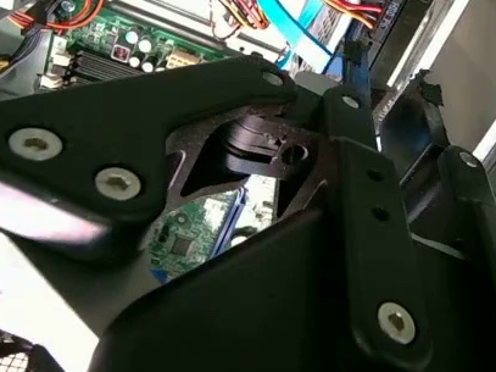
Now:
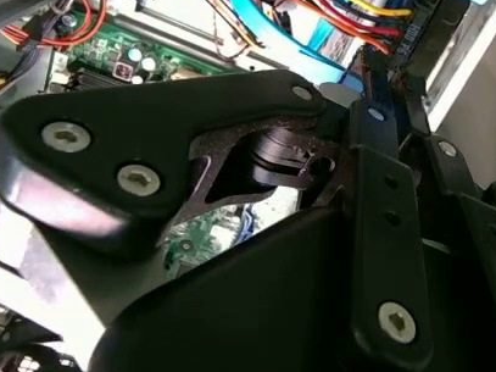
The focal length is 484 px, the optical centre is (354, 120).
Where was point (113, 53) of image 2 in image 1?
[111, 36]
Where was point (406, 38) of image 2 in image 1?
[387, 14]
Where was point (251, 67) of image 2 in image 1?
[241, 48]
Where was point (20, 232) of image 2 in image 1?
on the gripper
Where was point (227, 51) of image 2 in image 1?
[220, 33]
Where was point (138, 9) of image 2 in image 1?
out of view
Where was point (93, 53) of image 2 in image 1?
[91, 36]
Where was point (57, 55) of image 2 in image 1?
[57, 39]
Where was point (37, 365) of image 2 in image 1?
hidden
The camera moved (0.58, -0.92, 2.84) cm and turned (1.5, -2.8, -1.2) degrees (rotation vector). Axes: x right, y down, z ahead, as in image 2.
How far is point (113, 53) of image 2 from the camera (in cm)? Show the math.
Same point in image 1: (111, 36)
Lens distortion: small
Corrected for the turn = (111, 36) rotated by (-1.5, 2.8, 1.2) degrees = (142, 46)
Shift in x = 142 - 113 = 29 px
Pixels from centre = 142 - 354 = -212 px
Depth = (focal length * move right - pixels from centre * move ahead) / shift = (484 * 0.58 - (-212) * 2.84) / 29 = (280.72 - (-602.08)) / 29 = 882.8 / 29 = 30.4 cm
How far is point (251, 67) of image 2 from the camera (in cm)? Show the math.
Same point in image 1: (241, 48)
Lens distortion: small
Corrected for the turn = (241, 48) rotated by (-1.5, 2.8, 1.2) degrees = (267, 59)
Shift in x = 267 - 251 = 16 px
Pixels from centre = 267 - 354 = -87 px
Depth = (focal length * move right - pixels from centre * move ahead) / shift = (484 * 0.58 - (-87) * 2.84) / 16 = (280.72 - (-247.08)) / 16 = 527.8 / 16 = 33.0 cm
